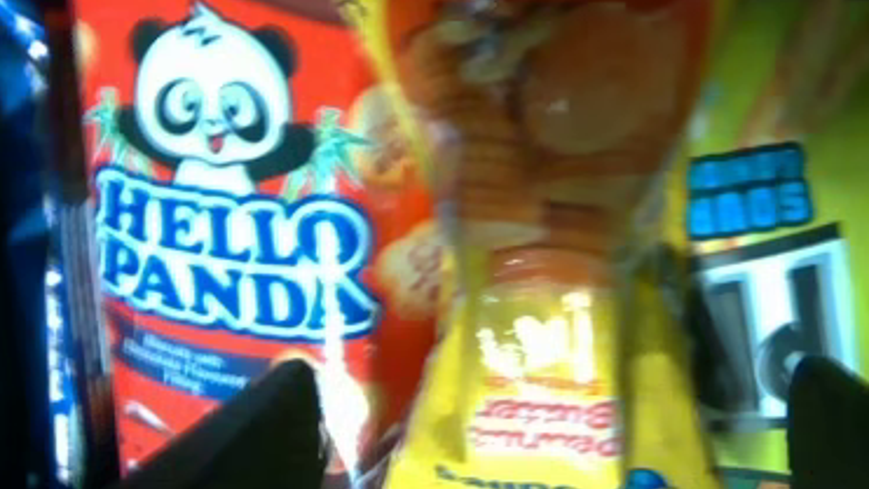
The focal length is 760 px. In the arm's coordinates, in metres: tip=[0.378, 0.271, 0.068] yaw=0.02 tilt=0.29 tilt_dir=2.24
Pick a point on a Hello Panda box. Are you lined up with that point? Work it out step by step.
Hello Panda box: at (265, 232)
Going straight down, the gripper lands at: (562, 357)
Offset right in the image ≈ -0.055 m
Offset up in the image ≈ 0.011 m
Image right, in the arm's axes = (cos(yaw), sin(yaw)) = (cos(0.02), sin(0.02)) = (1.000, 0.020)
Image up, in the arm's axes = (-sin(yaw), cos(yaw)) = (-0.020, 1.000)
Move = offset right * image right + offset up * image up = -0.055 * (1.000, 0.020) + 0.011 * (-0.020, 1.000) = (-0.055, 0.010) m
New position = tip + move = (0.378, 0.271) + (-0.055, 0.010) = (0.323, 0.281) m
Distance to move = sqrt((-0.055)^2 + 0.010^2) = 0.056 m
Lined up (within 0.02 m)? 0.056 >= 0.02, so no
